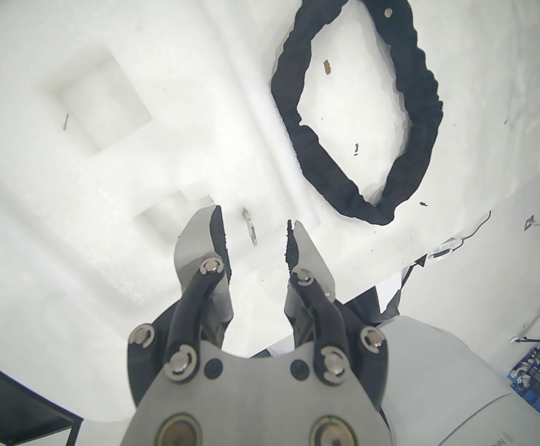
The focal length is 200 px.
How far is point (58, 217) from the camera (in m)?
0.161
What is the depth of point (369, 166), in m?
0.221
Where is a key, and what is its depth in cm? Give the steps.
Pixel: (251, 228)
Opposite edges: (244, 208), (256, 245)
Span in pixels = sqrt((256 - 244)^2 + (245 - 208)^2) = 39 px
Actual span: about 4.2 cm
Distance from the camera = focal length * actual span / span in pixels = 200 * 4.2 / 39 = 21.5 cm
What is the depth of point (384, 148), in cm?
21.7
